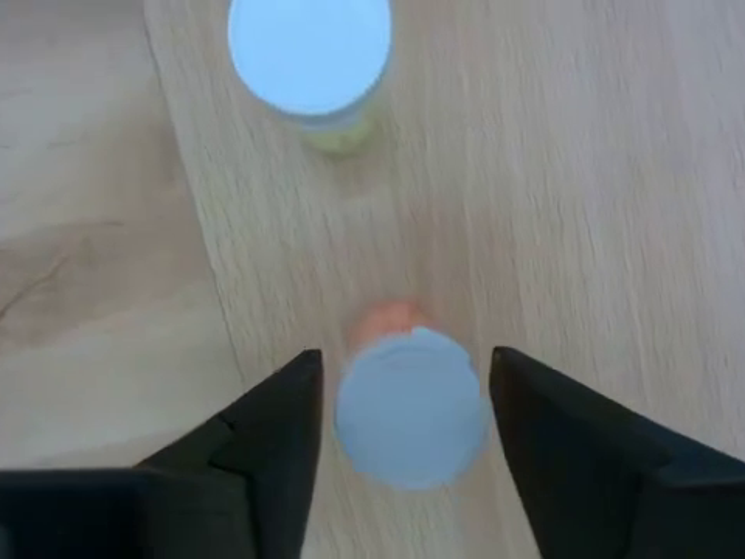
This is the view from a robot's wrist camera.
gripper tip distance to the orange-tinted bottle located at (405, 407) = 25 millimeters
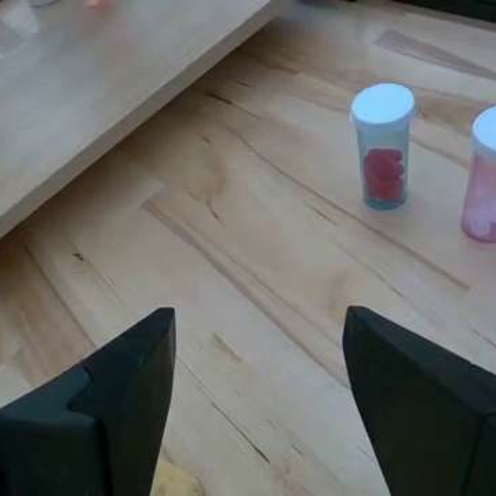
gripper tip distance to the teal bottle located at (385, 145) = 130 millimeters
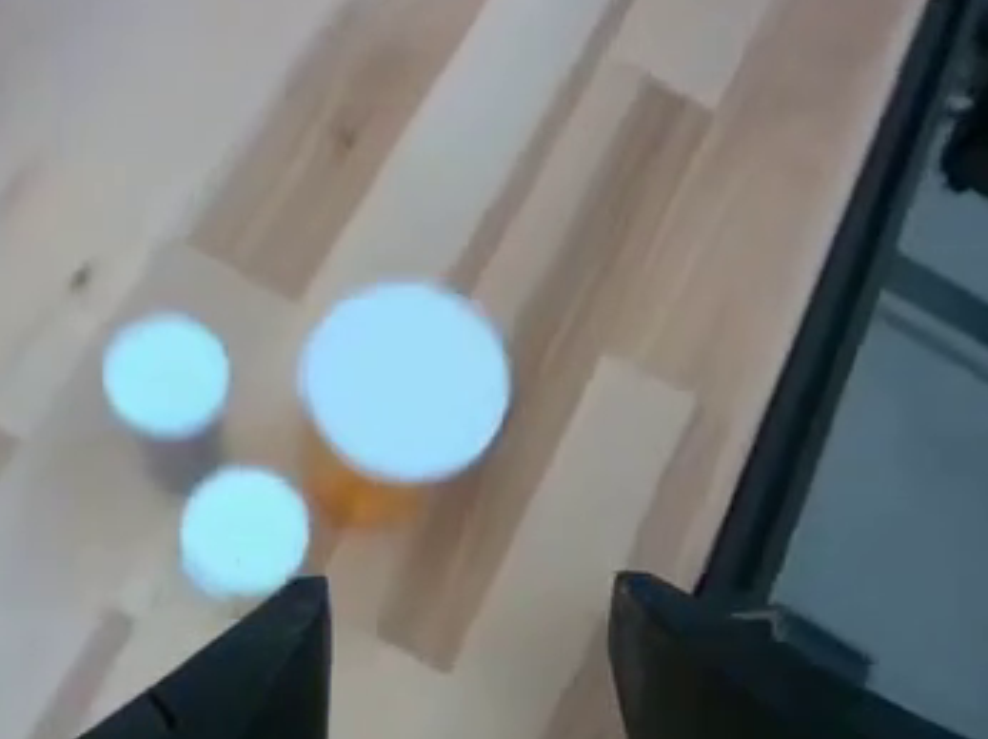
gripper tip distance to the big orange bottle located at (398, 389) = 96 millimeters
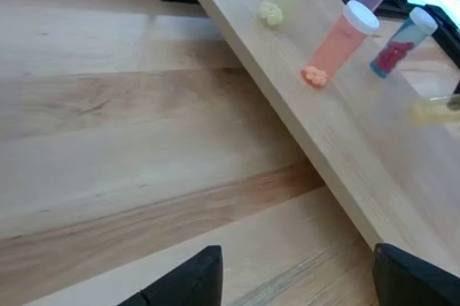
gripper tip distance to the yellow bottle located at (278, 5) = 271 millimeters
